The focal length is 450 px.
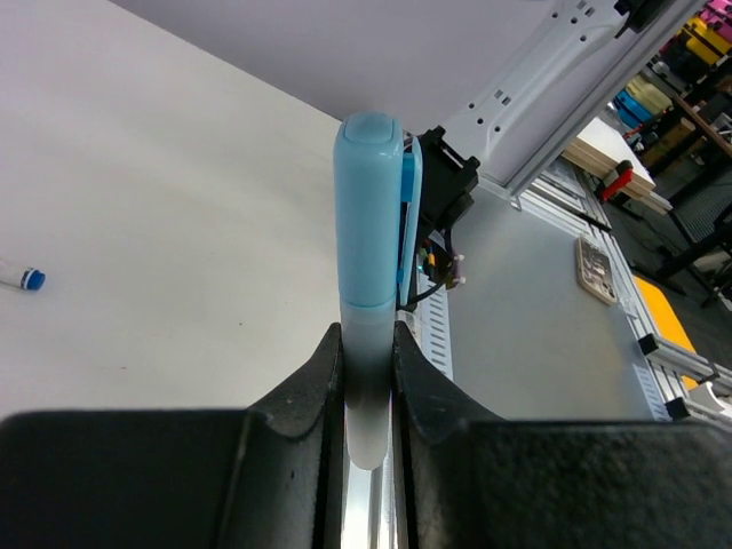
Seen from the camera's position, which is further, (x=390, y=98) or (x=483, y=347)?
(x=390, y=98)

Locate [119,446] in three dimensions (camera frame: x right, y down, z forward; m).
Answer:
(-0.019, 0.013, 0.034)

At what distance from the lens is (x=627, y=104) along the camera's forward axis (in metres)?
4.088

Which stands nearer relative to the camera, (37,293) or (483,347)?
(37,293)

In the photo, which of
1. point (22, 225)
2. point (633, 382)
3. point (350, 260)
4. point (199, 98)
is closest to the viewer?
point (350, 260)

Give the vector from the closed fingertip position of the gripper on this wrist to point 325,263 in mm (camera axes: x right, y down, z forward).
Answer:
(-49, -33, 338)

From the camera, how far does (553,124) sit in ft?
2.484

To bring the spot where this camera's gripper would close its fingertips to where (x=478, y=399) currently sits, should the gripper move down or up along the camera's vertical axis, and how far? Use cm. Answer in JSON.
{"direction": "down", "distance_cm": 11.2}

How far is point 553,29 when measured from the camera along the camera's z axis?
16.50 inches

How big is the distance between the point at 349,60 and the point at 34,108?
433 millimetres

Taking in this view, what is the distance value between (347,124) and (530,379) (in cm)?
50.7

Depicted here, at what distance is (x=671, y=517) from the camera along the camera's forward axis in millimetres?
30

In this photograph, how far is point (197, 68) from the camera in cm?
59.7

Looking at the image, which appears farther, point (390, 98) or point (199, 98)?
point (390, 98)

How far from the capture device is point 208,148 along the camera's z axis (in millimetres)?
509

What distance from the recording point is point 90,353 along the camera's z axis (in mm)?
315

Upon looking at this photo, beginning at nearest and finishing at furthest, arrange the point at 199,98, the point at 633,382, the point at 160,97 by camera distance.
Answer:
the point at 160,97 < the point at 199,98 < the point at 633,382

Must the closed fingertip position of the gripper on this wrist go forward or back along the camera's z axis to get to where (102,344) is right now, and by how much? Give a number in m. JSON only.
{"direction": "forward", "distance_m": 0.173}

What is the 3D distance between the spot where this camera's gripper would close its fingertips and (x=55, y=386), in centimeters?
25.8

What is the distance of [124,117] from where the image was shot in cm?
47.4

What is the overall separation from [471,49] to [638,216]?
162.04 inches

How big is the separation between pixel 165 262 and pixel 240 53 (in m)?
0.451

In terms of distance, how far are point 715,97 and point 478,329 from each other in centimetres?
414.6

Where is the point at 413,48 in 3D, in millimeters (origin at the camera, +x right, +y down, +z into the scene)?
(63, -348, 680)

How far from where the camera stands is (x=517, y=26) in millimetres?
656

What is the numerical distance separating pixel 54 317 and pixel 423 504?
34.9cm

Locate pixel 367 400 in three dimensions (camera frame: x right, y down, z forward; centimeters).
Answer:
(-0.1, 3.6, 12.8)
